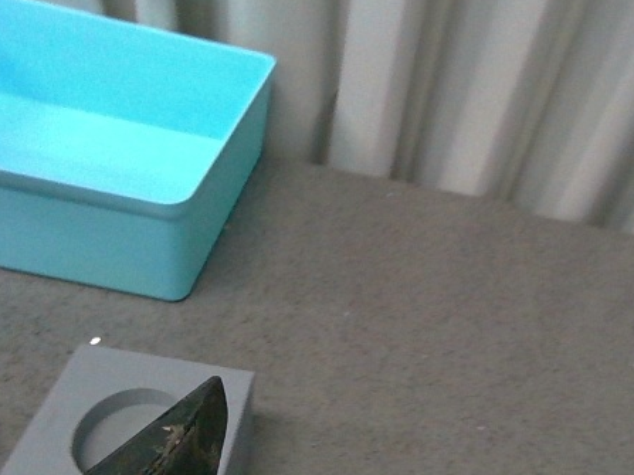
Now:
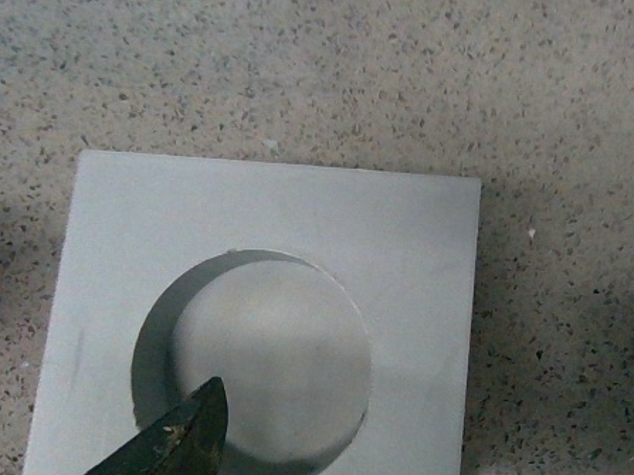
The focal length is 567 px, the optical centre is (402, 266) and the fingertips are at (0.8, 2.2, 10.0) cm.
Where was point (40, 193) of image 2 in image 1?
out of view
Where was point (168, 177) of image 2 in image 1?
[116, 357]
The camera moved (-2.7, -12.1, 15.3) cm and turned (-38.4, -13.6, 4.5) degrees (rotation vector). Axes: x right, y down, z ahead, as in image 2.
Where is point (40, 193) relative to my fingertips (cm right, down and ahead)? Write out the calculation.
Match in image 1: out of view, so can't triangulate
Depth ≈ 20.6 cm
Right of the camera ≈ -13.3 cm
Down from the camera ≈ -2.7 cm
Offset = (right, down, depth) − fingertips = (-13.3, -2.7, 20.6) − (0.8, 2.2, 10.0) = (-14.1, -4.9, 10.6) cm
Is that point where the fingertips would close? no
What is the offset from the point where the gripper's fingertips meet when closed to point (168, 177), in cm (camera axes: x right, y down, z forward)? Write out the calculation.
Match in image 1: (116, 357)
Lens distortion: small
With the camera's turn undone = (116, 357) rotated by (38.4, 13.6, -4.5) degrees = (244, -24)
Parallax in y = -24 − 177 = -201 px
Pixels from centre = -24 − 266 = -290 px
Depth = (focal length × move down − pixels from centre × move ahead) / parallax = (567 × (-12.1) − (-290) × 15.3) / (-201) = (-6860.7 − (-4437)) / (-201) = -2423.7 / (-201) = 12.1 cm
Right of the camera = (x − centre x) × depth / focal length = (168 − 402) × 12.1 / 567 = -5.0 cm
Down from the camera = (y − centre y) × depth / focal length = (177 − 266) × 12.1 / 567 = -1.9 cm
Offset = (right, down, depth) − fingertips = (-5.0, -1.9, 12.1) − (0.8, 2.2, 10.0) = (-5.8, -4.1, 2.1) cm
Is that point where the fingertips would close? no
